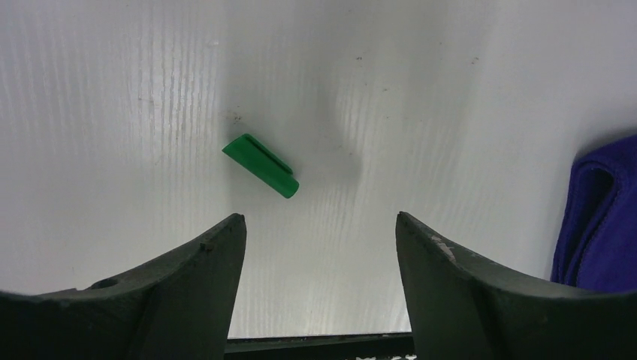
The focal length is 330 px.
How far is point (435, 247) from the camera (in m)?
0.10
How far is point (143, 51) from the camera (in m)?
0.14
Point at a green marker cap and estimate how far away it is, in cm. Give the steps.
Pixel: (261, 165)
Edge pixels: (232, 140), (298, 188)
Apparent span = sqrt((298 - 232)**2 + (188 - 140)**2) = 82 px
Physical span ~ 4.1 cm
Depth = focal length * physical span / apparent span = 330 * 4.1 / 82 = 16.5 cm
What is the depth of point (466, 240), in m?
0.21
